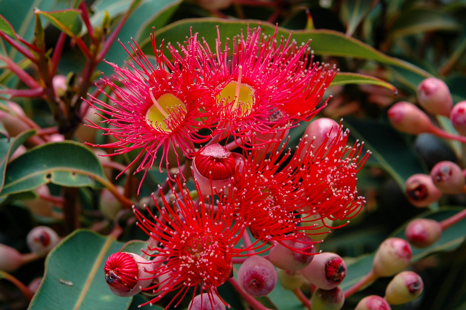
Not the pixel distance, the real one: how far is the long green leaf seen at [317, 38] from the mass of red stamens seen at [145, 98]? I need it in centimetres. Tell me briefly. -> That's roughly 6 cm.
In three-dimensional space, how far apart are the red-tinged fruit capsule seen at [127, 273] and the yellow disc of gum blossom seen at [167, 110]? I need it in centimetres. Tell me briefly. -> Estimated: 5 cm.
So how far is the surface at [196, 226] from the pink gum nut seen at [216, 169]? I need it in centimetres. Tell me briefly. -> They're about 2 cm apart.
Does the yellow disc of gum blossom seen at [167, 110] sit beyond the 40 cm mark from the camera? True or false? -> False
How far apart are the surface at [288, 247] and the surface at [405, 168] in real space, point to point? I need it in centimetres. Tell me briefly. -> About 10 cm apart.
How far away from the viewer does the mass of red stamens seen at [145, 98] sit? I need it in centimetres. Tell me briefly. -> Its depth is about 17 cm.
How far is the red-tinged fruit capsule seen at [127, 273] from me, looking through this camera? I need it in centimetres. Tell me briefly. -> The camera is 14 cm from the red-tinged fruit capsule seen at [127, 273].
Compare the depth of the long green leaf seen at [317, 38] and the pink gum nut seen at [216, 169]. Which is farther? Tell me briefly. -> the long green leaf
